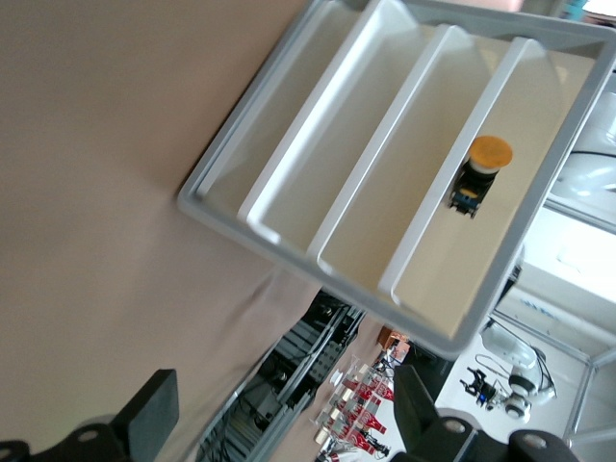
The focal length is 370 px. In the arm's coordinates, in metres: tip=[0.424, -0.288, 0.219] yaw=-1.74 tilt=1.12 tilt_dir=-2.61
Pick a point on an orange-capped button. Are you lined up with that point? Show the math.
Orange-capped button: at (482, 174)
Spot straight below the gripper: (27, 180)
Gap right in the image ≈ 0.265 m
Gap up in the image ≈ -0.058 m
Image right, in the arm's axes = (cos(yaw), sin(yaw)) = (cos(-1.74), sin(-1.74)) = (-0.168, -0.986)
Image up, in the arm's axes = (-sin(yaw), cos(yaw)) = (0.986, -0.168)
Move = gap right × image right + gap up × image up = 0.265 × (-0.168, -0.986) + (-0.058) × (0.986, -0.168) = (-0.102, -0.252) m
Target = tip + move = (0.424, -0.288) + (-0.102, -0.252) = (0.322, -0.540) m
Length of the move = √((-0.102)² + (-0.252)²) = 0.272 m
Lined up (within 0.02 m)? 0.272 ≥ 0.02, so no
